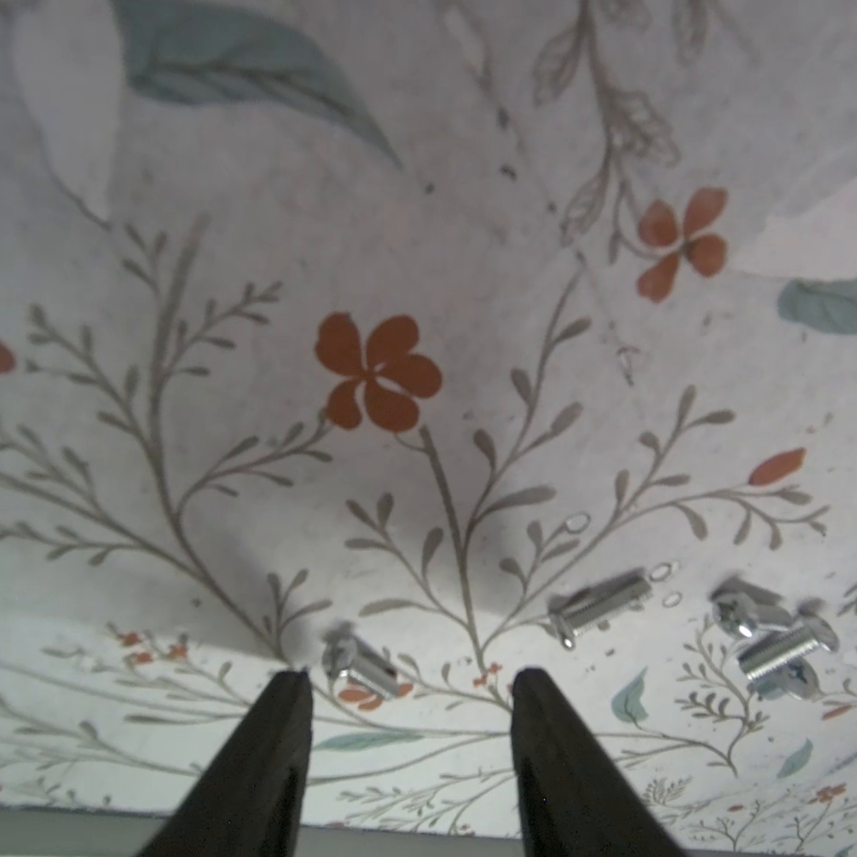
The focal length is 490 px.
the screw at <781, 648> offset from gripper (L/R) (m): 0.09 to the right
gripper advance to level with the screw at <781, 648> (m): 0.03
